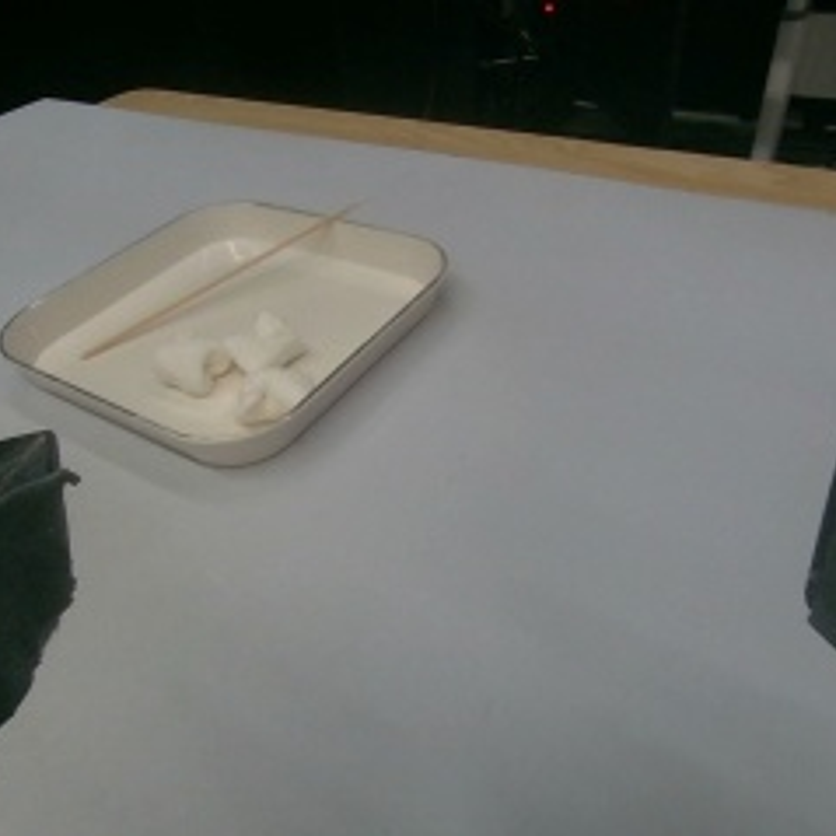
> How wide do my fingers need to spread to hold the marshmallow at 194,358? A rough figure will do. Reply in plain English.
roughly 3 centimetres
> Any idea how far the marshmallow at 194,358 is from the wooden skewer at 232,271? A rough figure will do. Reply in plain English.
That's roughly 9 centimetres.
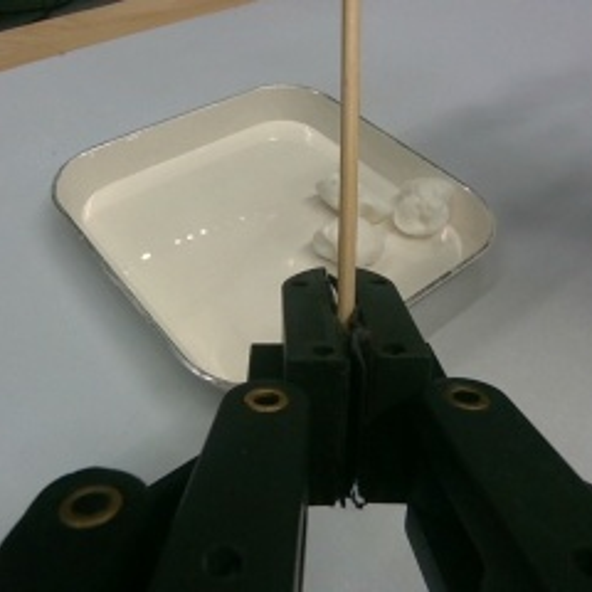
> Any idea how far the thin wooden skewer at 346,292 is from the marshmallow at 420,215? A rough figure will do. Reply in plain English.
That's roughly 15 centimetres.
